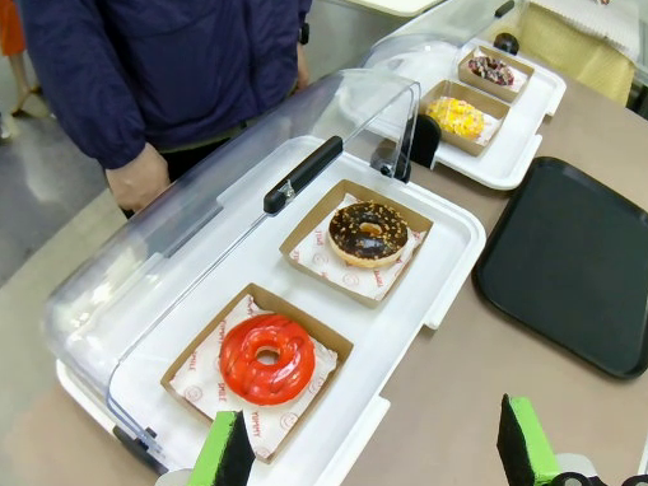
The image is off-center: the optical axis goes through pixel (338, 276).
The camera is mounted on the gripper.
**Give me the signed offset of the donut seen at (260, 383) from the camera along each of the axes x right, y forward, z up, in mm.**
(-71, 405, -97)

